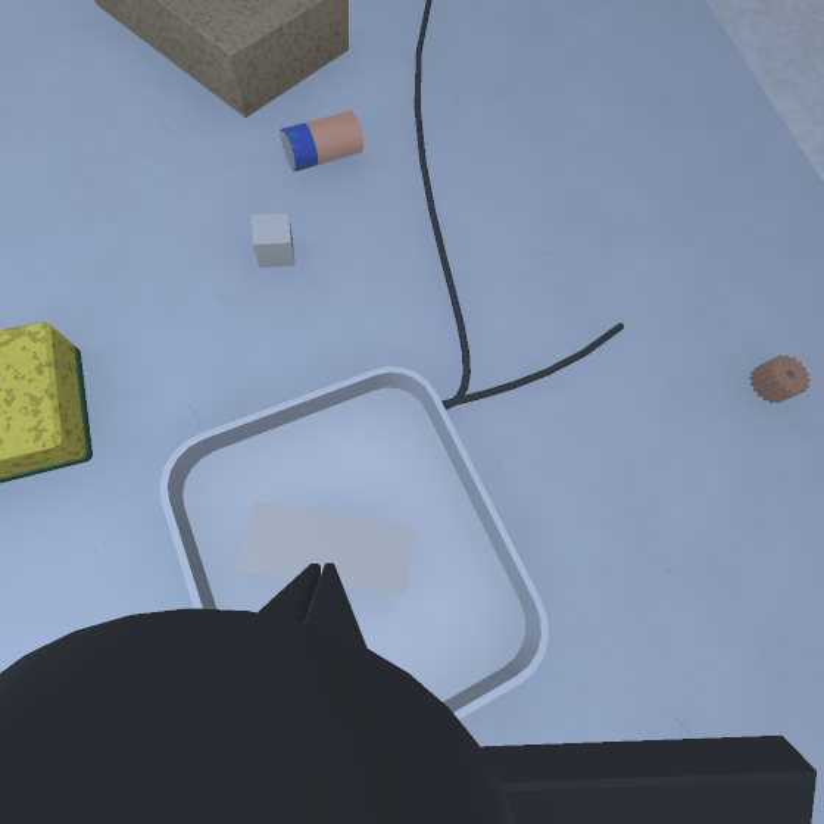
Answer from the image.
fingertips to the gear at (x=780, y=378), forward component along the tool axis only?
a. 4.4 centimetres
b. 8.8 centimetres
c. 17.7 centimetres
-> c. 17.7 centimetres
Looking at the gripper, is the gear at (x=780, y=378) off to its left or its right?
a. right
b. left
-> a. right
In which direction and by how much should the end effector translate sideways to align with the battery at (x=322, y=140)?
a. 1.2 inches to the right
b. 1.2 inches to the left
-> b. 1.2 inches to the left
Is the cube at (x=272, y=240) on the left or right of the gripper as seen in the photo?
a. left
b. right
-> a. left
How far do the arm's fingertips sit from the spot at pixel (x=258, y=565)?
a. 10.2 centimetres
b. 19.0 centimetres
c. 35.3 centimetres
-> a. 10.2 centimetres
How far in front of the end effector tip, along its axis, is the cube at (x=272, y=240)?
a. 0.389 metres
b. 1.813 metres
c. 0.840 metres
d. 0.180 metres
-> d. 0.180 metres
